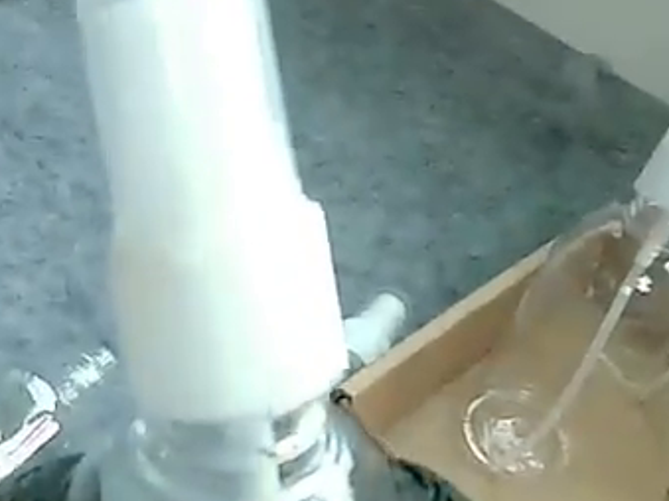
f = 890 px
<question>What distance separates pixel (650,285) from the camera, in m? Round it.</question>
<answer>0.23 m.</answer>
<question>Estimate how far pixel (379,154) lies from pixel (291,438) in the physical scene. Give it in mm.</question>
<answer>305 mm.</answer>
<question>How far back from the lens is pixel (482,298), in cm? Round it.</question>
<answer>28 cm.</answer>
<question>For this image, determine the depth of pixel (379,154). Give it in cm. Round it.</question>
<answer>40 cm.</answer>
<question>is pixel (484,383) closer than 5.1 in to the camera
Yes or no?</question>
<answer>No.</answer>
